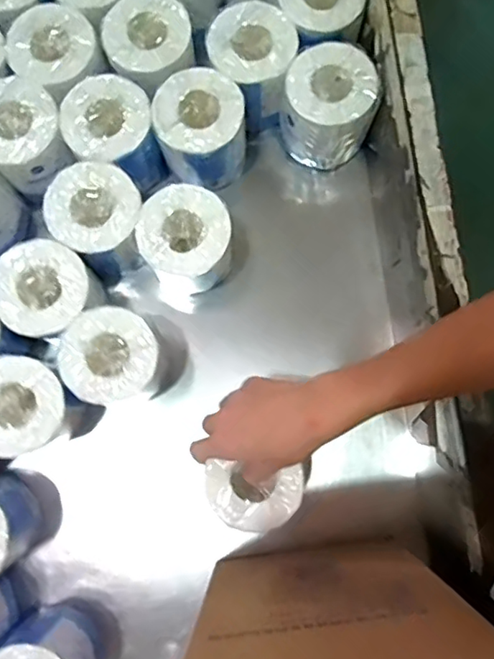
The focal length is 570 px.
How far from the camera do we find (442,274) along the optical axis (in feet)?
1.709

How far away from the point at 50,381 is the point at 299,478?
0.256 meters

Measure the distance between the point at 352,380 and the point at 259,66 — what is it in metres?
0.374

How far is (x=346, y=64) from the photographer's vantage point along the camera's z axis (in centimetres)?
60.3

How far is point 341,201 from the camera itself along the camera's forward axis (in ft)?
2.290

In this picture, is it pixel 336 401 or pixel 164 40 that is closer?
pixel 336 401

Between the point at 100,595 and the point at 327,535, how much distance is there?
0.263 metres

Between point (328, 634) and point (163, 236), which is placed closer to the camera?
point (328, 634)

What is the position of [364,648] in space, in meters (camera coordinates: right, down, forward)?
(0.073, 0.197, 0.357)

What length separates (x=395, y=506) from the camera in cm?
62.8

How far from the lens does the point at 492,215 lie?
60.36 inches

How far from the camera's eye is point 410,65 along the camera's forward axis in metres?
0.550

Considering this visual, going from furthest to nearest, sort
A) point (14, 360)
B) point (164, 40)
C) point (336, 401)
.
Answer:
point (164, 40) → point (14, 360) → point (336, 401)

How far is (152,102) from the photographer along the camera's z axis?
0.592 meters

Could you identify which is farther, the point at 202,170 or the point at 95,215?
the point at 202,170

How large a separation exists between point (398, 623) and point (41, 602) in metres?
0.422

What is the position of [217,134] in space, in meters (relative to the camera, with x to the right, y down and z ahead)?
(-0.030, -0.203, 0.591)

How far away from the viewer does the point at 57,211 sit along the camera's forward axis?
577 millimetres

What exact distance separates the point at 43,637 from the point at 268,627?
0.833 ft

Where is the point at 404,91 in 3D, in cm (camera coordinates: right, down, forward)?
(15.2, -22.9, 55.0)

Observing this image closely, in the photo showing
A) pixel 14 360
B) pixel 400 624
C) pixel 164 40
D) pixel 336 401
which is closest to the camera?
pixel 400 624

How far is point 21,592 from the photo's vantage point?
0.622m

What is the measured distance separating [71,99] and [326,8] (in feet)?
0.964
